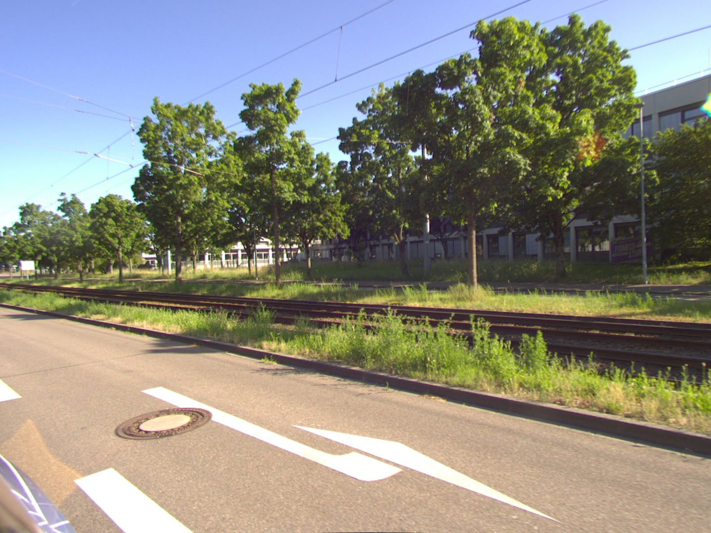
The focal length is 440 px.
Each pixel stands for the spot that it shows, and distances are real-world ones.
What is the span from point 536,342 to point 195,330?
23.6ft

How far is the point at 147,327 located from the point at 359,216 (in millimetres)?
24376

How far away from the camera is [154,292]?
3108cm

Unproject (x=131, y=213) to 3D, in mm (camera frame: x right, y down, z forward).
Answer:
(-19217, -4450, 39011)

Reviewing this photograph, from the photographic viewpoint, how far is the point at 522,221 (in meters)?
28.6

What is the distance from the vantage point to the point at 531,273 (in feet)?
90.6

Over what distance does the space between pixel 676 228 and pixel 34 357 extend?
96.3ft

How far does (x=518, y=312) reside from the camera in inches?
496

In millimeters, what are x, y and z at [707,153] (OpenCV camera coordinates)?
(20937, -6559, 25400)

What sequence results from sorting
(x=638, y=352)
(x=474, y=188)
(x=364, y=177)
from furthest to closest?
(x=364, y=177) > (x=474, y=188) > (x=638, y=352)

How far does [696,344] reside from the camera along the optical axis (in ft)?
24.9

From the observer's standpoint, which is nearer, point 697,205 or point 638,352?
point 638,352

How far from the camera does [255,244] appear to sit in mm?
45135

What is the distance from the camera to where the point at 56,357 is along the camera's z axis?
8075 millimetres

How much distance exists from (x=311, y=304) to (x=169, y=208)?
17160mm

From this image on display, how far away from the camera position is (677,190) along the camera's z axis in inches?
997

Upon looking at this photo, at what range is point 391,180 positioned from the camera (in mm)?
30888

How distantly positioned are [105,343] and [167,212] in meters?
24.4

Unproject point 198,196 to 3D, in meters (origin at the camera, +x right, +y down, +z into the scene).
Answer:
(-9.76, -4.22, 28.19)

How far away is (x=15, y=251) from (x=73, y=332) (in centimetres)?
7863

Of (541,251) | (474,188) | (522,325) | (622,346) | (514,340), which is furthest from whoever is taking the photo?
(541,251)

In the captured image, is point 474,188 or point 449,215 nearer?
point 474,188

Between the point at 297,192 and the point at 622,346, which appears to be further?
the point at 297,192
